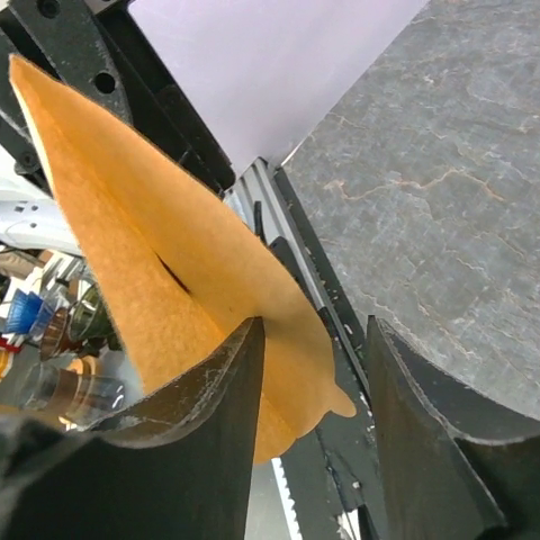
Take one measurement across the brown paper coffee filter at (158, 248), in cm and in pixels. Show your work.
True span ≈ 4.3 cm
Edges: (98, 282), (230, 209)
Span in the image = sqrt((230 - 98)^2 + (282 - 209)^2) = 151 px
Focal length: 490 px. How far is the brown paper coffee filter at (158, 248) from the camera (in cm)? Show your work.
Depth = focal length * true span / span in the image = 490 * 4.3 / 151 = 14.0 cm
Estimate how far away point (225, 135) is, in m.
0.76
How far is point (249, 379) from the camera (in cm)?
11.3
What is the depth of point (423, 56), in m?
0.61
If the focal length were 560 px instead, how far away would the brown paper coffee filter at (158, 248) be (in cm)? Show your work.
Depth = focal length * true span / span in the image = 560 * 4.3 / 151 = 15.9 cm
